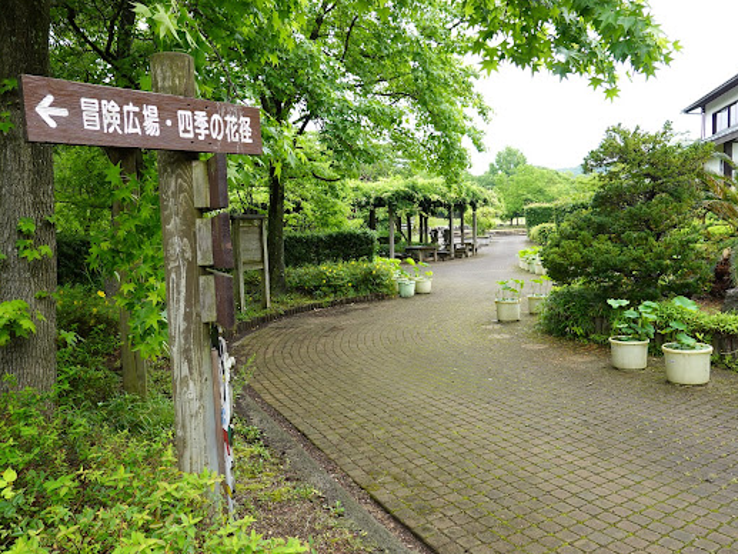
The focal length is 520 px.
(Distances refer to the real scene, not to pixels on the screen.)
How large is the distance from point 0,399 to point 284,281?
32.4ft

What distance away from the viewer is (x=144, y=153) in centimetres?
469

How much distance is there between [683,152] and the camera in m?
7.87

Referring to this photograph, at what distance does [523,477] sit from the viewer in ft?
13.7

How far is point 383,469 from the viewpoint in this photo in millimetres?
4396

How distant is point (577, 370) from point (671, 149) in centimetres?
373

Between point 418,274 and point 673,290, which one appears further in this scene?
point 418,274

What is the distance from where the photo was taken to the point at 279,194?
42.1 feet

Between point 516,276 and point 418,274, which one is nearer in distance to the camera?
point 418,274

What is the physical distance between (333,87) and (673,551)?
860cm

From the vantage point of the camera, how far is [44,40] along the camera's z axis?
411 cm

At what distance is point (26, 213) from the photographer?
13.2 ft

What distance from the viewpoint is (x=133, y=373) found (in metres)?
5.11

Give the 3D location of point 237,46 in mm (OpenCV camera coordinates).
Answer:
(-1389, -2438, 5492)

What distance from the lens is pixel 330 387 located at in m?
6.66

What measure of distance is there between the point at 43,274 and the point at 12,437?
64.9 inches

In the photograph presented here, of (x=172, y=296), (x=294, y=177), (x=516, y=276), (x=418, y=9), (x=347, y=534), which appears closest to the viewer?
(x=172, y=296)

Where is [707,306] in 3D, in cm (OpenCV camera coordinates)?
(624, 54, 962)

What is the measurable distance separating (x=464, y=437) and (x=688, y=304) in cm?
360

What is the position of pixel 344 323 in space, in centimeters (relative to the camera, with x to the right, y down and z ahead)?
(-51, 98, 1102)

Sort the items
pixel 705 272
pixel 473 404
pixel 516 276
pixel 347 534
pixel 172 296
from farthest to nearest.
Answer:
pixel 516 276 → pixel 705 272 → pixel 473 404 → pixel 347 534 → pixel 172 296

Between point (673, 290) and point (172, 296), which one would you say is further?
point (673, 290)

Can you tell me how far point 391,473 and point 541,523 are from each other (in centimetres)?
125
